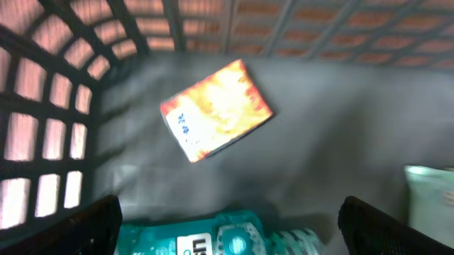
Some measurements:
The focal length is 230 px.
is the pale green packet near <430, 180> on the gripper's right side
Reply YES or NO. YES
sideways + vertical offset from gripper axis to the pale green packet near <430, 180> 16.9 centimeters right and 5.1 centimeters down
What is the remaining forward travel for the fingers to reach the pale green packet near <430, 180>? 8.0 centimeters
